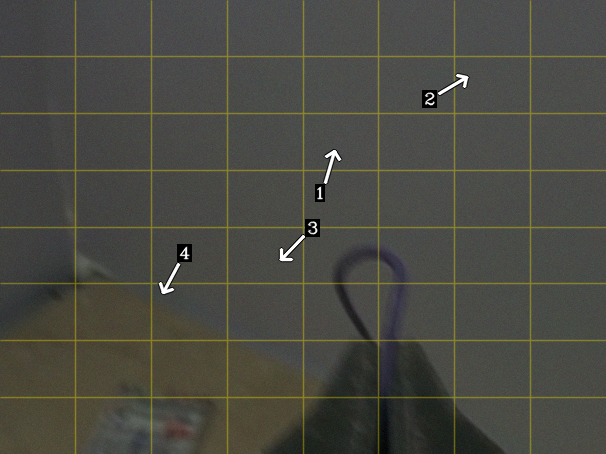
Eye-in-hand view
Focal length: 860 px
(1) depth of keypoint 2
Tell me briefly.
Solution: Close to 651 mm.
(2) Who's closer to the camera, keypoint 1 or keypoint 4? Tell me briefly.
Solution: Keypoint 1, it seems.
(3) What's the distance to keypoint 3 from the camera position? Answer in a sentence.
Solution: That's 865 mm.
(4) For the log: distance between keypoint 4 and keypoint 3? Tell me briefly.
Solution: Around 201 mm.
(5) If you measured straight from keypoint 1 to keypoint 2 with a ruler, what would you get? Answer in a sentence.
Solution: They're about 152 mm apart.
